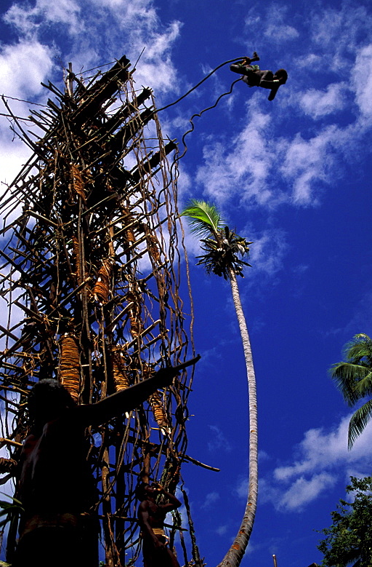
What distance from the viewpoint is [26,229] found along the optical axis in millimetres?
7160

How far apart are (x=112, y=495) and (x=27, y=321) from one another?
2437 millimetres

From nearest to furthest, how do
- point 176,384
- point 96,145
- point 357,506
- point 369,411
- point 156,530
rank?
point 156,530, point 176,384, point 96,145, point 357,506, point 369,411

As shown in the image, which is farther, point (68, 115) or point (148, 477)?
point (68, 115)

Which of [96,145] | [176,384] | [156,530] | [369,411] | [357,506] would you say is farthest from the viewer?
[369,411]

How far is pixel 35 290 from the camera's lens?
264 inches

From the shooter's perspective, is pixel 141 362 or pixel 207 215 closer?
pixel 141 362

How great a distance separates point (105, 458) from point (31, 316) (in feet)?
6.40

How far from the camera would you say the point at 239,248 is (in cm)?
1928

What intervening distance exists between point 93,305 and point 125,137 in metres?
3.27

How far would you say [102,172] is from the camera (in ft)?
26.3

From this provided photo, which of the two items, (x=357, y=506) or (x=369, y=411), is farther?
(x=369, y=411)

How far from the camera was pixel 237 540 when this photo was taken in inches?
385

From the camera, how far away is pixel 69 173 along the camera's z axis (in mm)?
7346

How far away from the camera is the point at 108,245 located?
7.16 meters

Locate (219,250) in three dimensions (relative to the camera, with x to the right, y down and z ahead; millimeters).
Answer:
(1291, -1306, 18964)

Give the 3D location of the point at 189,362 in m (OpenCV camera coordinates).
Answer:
(0.02, 0.39, 2.37)

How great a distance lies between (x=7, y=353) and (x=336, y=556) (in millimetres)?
16475

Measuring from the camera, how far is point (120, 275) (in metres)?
7.09

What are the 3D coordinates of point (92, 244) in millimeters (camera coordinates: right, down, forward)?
(-1376, -577, 7166)

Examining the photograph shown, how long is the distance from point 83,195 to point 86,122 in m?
2.22

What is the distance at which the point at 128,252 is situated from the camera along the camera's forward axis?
734cm

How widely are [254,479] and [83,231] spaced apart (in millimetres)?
8441
